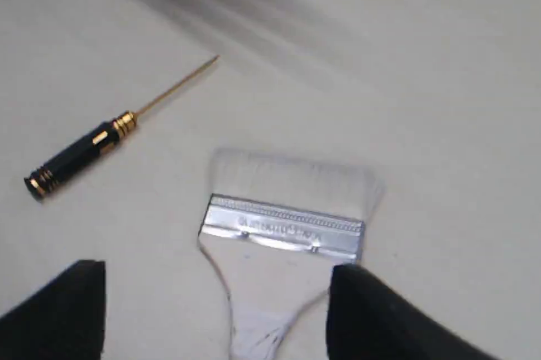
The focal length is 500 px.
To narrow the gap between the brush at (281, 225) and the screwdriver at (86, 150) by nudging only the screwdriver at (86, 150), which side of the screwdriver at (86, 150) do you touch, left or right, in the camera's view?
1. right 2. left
2. left

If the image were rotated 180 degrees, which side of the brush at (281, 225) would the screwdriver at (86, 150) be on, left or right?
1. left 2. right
2. right

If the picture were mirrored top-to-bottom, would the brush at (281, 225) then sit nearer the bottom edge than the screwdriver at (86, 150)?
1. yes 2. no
2. no

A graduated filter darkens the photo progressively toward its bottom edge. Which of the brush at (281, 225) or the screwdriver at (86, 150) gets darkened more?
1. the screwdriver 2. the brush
2. the brush

